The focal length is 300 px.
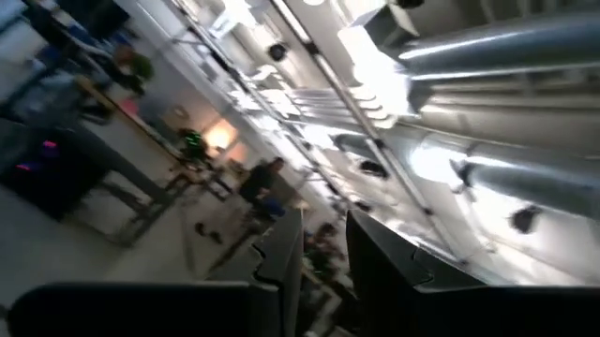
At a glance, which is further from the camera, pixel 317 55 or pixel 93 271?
pixel 317 55

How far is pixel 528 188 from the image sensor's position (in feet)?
6.594

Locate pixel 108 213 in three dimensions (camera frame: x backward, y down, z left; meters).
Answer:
(-2.522, 0.359, 1.628)

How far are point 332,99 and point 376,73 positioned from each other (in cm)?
108.9

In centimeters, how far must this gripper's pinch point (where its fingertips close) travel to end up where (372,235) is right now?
2.9

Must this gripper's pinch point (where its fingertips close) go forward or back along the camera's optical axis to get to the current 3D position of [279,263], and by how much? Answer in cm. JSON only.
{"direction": "back", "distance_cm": 4.4}

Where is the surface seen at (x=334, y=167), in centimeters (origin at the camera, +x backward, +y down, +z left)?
(-489.7, -6.5, -50.9)

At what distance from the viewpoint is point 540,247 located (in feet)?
9.130

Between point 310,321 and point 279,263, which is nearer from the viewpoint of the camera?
point 279,263

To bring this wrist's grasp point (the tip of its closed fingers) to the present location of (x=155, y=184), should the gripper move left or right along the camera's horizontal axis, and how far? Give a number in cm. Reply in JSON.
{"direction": "left", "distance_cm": 127.2}

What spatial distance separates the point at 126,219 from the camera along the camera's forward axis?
2.654 meters

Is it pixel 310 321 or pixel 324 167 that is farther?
pixel 324 167

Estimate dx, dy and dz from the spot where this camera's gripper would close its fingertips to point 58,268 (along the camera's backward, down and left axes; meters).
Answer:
(-1.641, 0.548, 1.433)

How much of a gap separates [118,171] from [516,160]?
2930mm

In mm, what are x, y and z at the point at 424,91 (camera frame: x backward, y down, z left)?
(-2483, -657, -999)

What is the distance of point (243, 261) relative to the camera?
0.066 m

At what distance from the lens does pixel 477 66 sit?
1.619m

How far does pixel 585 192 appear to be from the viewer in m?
1.712

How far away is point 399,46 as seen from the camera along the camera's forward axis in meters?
2.226

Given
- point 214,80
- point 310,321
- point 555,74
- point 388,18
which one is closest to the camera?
point 555,74

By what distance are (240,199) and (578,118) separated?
134.16 inches

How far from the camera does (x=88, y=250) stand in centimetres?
210.2

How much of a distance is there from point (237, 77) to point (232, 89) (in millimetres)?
235

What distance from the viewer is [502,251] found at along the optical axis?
3287 millimetres

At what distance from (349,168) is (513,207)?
2455 mm

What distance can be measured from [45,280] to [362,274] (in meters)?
2.140

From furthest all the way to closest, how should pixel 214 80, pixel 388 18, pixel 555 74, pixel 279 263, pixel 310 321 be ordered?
pixel 214 80 → pixel 310 321 → pixel 388 18 → pixel 555 74 → pixel 279 263
